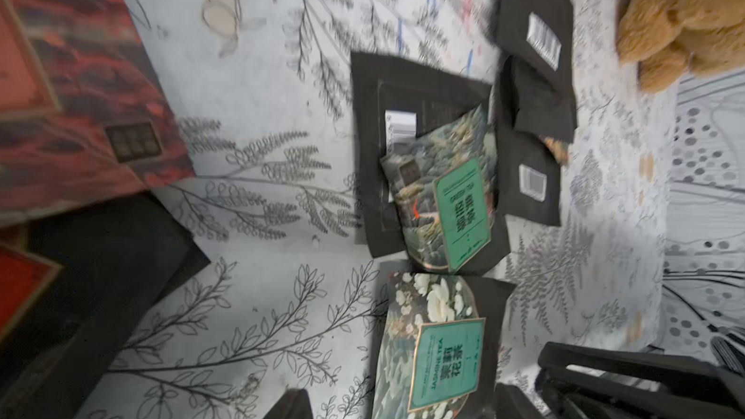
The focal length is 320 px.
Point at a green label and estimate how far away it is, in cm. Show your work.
Position in the image: (449, 344)
Edge pixels: (442, 400), (450, 322)
Apparent size = sqrt((450 - 442)^2 + (400 - 322)^2) = 78 px
Actual size: about 3.7 cm
Depth = focal length * actual size / apparent size = 320 * 3.7 / 78 = 15.2 cm
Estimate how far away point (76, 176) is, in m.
0.069
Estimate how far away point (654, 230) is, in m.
0.475
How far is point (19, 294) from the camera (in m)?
0.066
